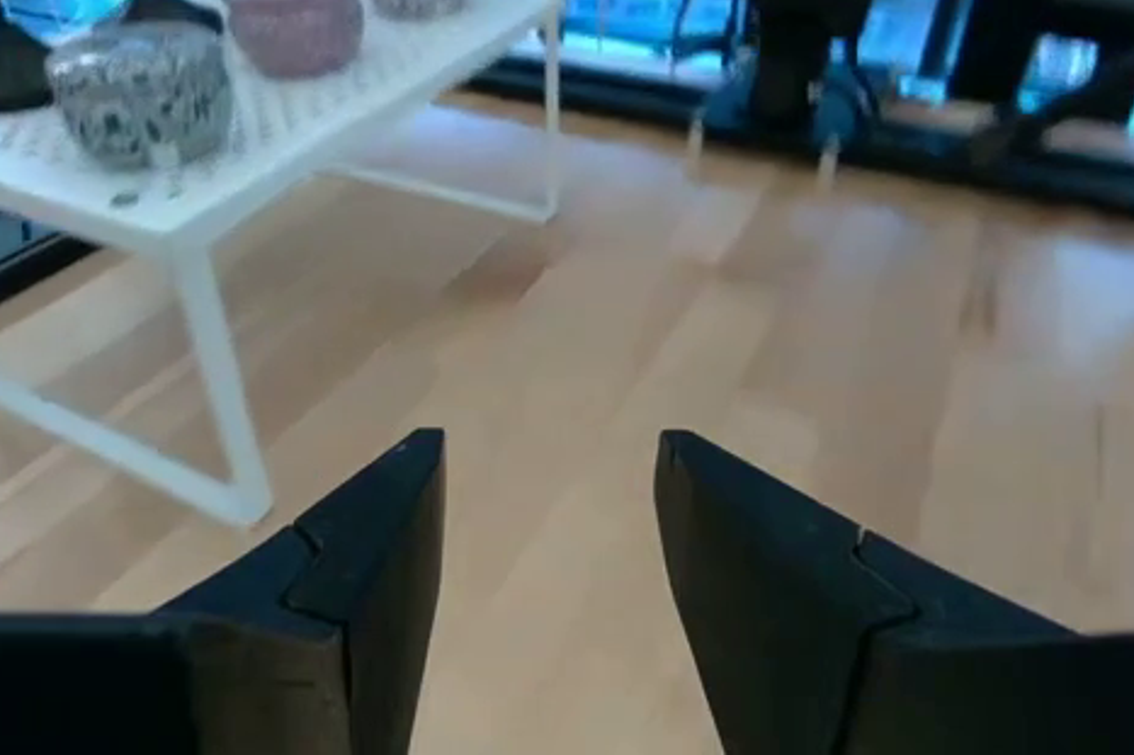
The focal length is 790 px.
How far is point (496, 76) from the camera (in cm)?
76.2
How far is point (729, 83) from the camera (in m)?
0.691
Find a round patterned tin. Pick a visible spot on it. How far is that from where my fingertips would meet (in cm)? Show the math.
Where the fingertips would meet: at (549, 463), depth ≈ 11.0 cm
Round patterned tin: at (142, 83), depth ≈ 26.6 cm
Ahead = object depth - fingertip depth = 26.6 - 11.0 = 15.6 cm
Right of the fingertips ≈ -12.4 cm
Down from the fingertips ≈ -10.1 cm
Distance = sqrt(ahead^2 + right^2 + down^2) = sqrt(15.6^2 + (-12.4)^2 + (-10.1)^2) = 22.3 cm
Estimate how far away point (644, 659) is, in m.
0.295
